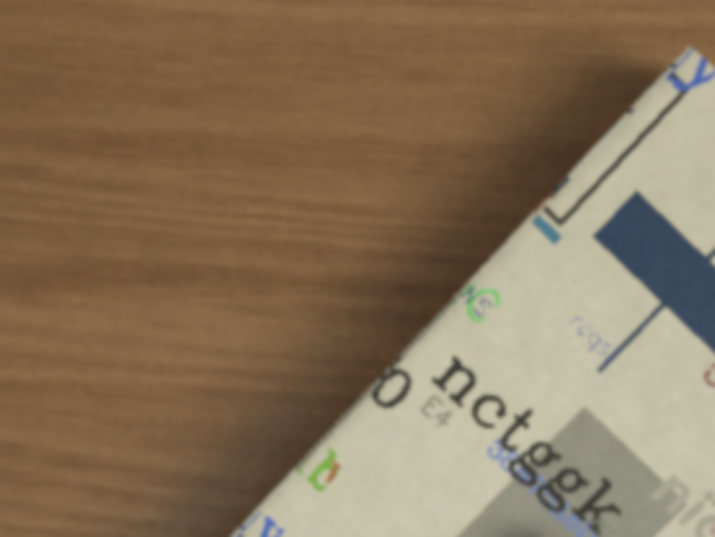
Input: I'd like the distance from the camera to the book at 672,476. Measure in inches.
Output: Around 8.5 inches.
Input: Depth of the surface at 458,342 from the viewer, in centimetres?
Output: Around 22.4 centimetres.
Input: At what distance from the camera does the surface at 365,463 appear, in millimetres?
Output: Around 227 millimetres.
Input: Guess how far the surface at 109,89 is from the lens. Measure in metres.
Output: Around 0.263 metres.
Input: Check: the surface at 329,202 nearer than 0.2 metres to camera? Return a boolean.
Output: False
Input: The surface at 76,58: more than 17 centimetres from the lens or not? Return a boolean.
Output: True
